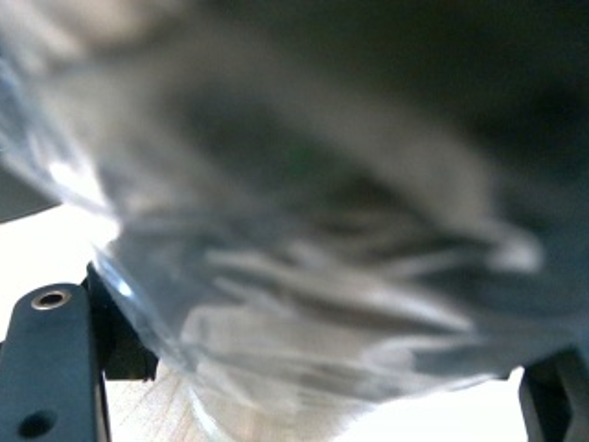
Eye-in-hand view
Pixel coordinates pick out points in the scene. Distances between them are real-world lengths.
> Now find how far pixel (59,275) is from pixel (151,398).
6.9 centimetres
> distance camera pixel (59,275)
16.6 centimetres
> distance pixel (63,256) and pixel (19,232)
2.7 centimetres
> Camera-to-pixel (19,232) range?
17.5 centimetres
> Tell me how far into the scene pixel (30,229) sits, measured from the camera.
17.7 centimetres
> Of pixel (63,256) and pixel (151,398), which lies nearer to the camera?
pixel (151,398)
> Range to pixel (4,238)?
17.3 centimetres
